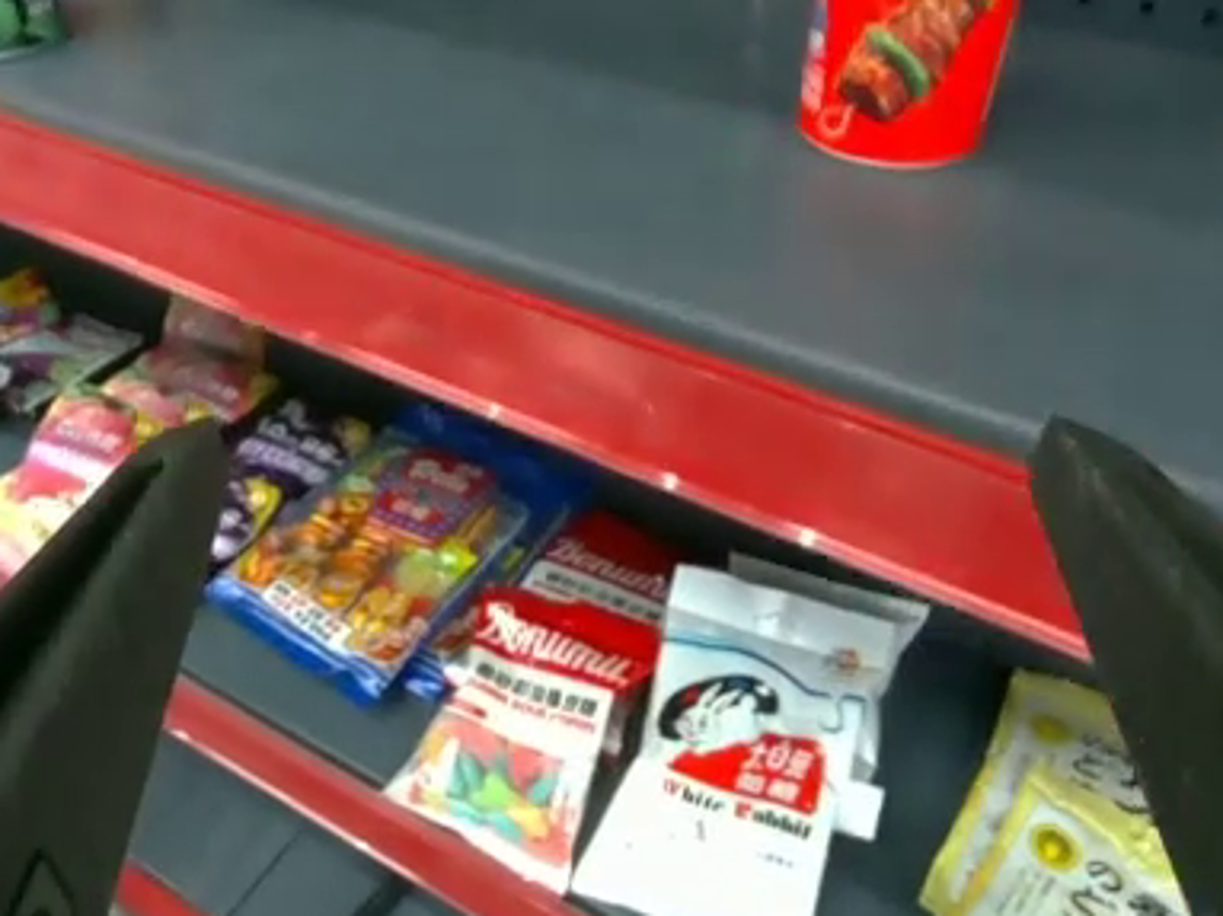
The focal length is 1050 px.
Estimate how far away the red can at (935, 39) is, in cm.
34.1
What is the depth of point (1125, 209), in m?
0.356
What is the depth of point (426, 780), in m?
0.653
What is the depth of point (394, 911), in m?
1.002
